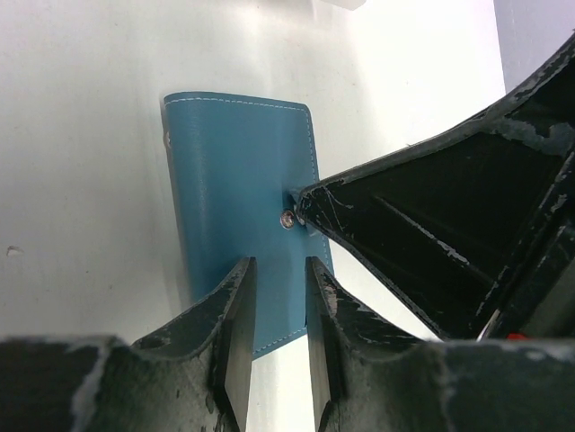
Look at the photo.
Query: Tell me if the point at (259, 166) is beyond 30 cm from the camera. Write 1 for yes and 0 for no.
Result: 0
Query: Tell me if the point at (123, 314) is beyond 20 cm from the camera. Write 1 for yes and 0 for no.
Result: 0
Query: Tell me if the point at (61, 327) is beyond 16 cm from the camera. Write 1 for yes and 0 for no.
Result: 0
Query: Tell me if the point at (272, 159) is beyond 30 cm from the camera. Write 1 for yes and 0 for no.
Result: 0
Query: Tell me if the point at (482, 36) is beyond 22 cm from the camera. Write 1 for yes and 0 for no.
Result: 1
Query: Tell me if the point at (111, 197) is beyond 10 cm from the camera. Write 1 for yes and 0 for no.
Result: 1
